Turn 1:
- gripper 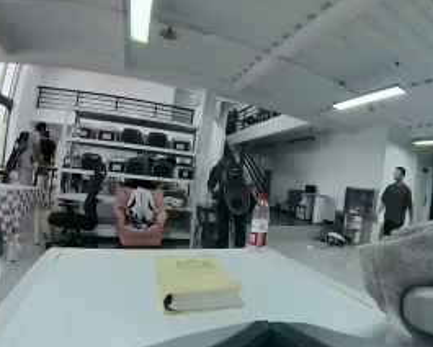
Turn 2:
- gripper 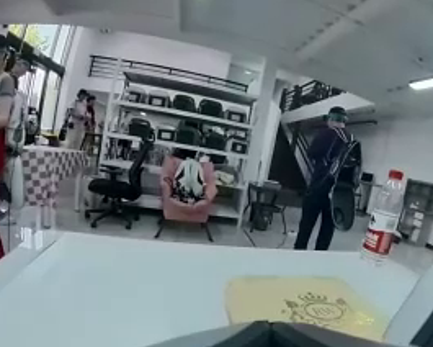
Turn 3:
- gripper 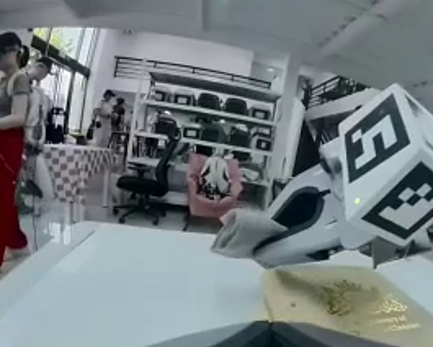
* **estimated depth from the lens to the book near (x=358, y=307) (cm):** 20
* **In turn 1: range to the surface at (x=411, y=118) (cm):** 421
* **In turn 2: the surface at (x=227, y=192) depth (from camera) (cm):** 393
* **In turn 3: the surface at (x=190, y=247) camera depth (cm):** 44
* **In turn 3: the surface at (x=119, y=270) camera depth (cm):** 32
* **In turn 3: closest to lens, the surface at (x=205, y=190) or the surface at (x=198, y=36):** surface at (x=205, y=190)
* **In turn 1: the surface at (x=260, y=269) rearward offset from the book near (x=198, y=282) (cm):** 22
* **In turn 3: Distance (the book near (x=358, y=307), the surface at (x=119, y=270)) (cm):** 30
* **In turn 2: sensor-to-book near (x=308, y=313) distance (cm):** 21
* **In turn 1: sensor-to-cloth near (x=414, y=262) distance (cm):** 11
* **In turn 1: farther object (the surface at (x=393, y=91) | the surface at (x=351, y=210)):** surface at (x=351, y=210)
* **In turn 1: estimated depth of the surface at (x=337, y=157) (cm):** 549
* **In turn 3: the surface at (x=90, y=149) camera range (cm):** 264
